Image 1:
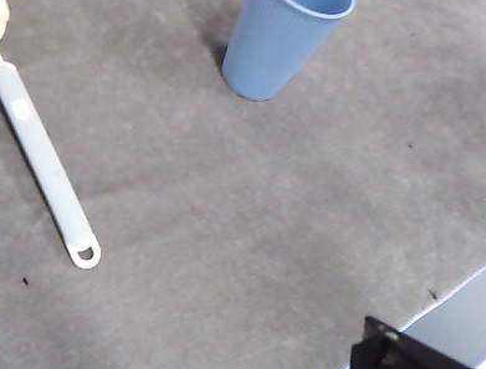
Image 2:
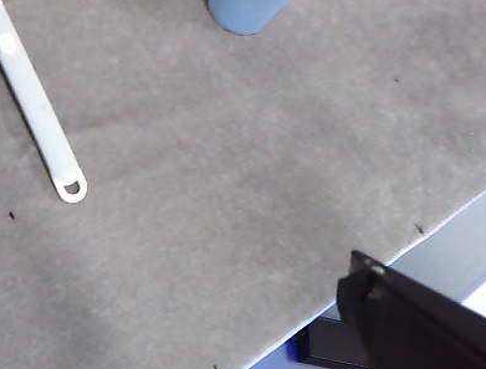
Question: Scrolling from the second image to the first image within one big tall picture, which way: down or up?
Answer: Up.

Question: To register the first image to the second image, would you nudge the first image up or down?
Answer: Up.

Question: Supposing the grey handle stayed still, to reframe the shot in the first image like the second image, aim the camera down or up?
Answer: Down.

